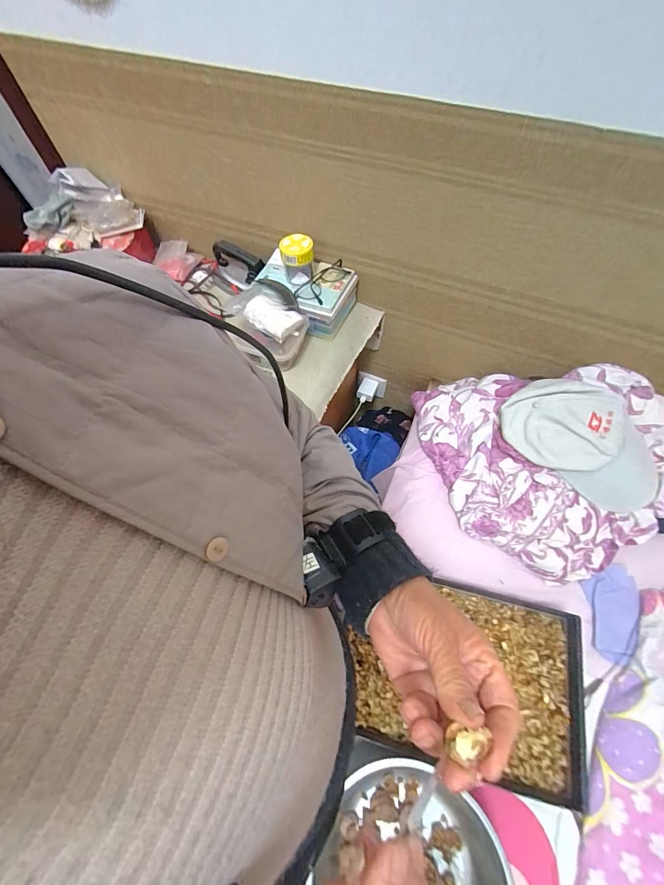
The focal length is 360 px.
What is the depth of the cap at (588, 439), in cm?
65.5
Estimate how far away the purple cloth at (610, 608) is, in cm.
62.9
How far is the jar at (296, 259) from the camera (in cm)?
70.9
